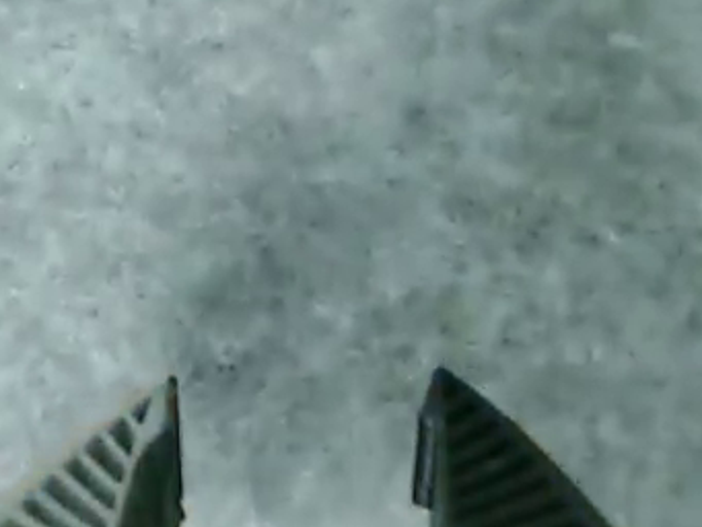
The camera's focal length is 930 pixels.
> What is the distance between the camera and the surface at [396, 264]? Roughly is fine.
Estimated at 0.14 meters.
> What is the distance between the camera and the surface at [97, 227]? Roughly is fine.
Estimated at 0.13 meters.
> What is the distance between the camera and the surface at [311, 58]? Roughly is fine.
Estimated at 0.13 meters.
